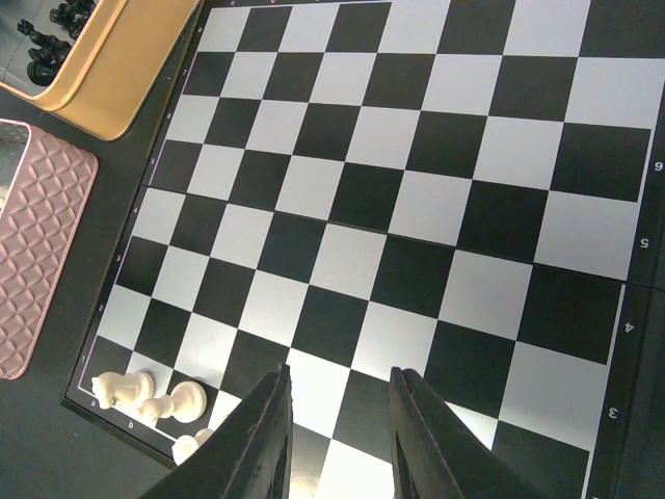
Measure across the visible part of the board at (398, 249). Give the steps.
Actual size: about 27.3 cm
Endpoints: (118, 249), (657, 249)
Size in the image = 657 - 118 = 539 px
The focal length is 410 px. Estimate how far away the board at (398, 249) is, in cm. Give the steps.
Depth = focal length * actual size / size in the image = 410 * 27.3 / 539 = 20.8 cm
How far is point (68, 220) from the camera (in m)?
0.287
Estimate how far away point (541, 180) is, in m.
0.172
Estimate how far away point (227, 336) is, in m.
0.209
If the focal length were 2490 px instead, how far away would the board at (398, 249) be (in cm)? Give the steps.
Depth = focal length * actual size / size in the image = 2490 * 27.3 / 539 = 126.1 cm
